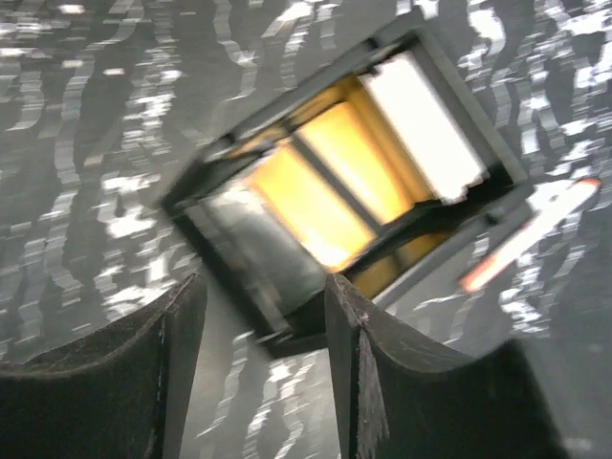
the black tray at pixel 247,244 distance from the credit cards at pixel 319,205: 2.2in
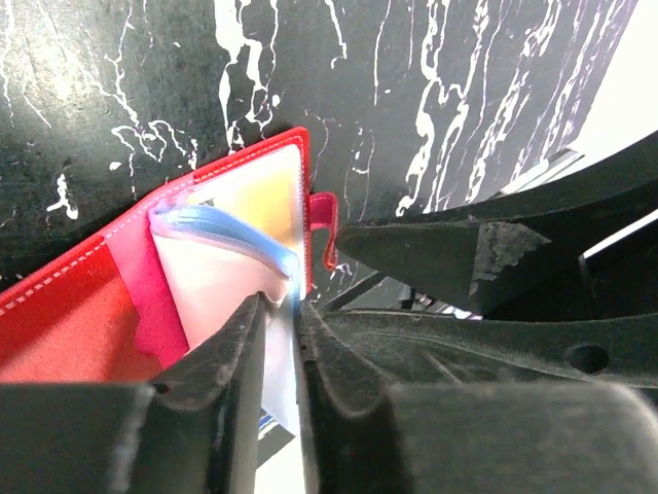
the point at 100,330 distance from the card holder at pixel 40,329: 0.9in
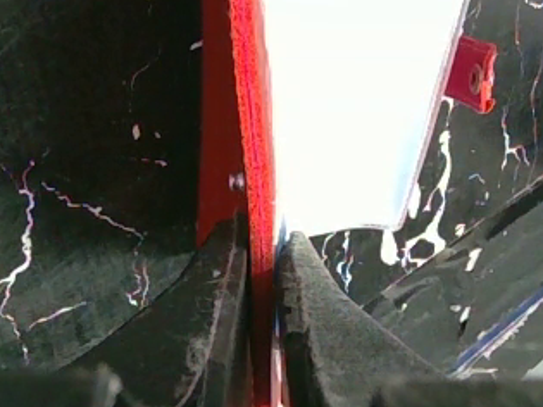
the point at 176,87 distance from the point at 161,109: 0.3in
